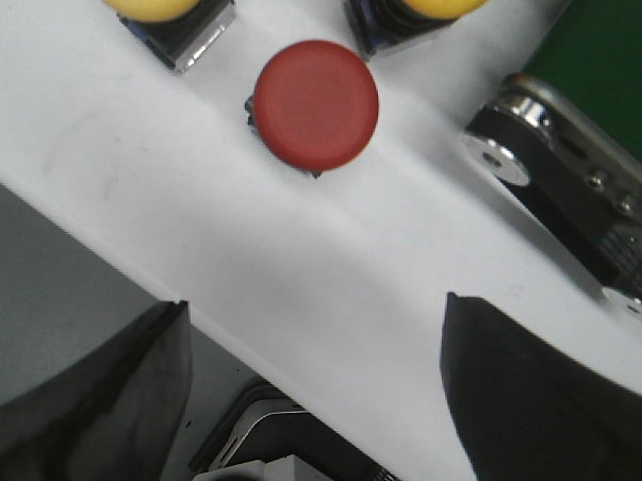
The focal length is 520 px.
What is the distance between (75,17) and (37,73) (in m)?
0.028

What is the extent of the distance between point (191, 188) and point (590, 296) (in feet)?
0.627

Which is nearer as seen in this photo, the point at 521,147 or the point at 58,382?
the point at 58,382

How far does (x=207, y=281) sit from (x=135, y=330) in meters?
0.132

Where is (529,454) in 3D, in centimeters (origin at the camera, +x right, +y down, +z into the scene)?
(3.3, 3.4, 8.5)

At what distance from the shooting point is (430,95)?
0.229 metres

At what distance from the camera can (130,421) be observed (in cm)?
8.4

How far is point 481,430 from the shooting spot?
103 mm

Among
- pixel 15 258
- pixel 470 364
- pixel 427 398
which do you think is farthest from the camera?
pixel 15 258

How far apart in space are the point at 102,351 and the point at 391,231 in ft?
0.537

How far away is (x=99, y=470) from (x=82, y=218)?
0.546 ft

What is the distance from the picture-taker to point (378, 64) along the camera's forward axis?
0.226 meters

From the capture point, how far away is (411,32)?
0.636 feet

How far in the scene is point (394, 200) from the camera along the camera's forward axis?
234mm

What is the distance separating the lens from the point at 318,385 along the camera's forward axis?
24.1 centimetres

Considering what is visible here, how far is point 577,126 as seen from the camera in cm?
16.5

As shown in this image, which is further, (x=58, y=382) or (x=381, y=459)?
(x=381, y=459)

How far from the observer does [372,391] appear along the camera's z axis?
0.244 metres

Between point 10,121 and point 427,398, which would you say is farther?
point 427,398

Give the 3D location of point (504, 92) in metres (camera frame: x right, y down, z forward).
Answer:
(0.061, -0.050, 0.173)

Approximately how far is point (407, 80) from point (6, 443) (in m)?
0.204

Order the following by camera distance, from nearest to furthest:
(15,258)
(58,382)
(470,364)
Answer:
(58,382), (470,364), (15,258)

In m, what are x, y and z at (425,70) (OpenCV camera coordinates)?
(0.046, -0.075, 0.227)
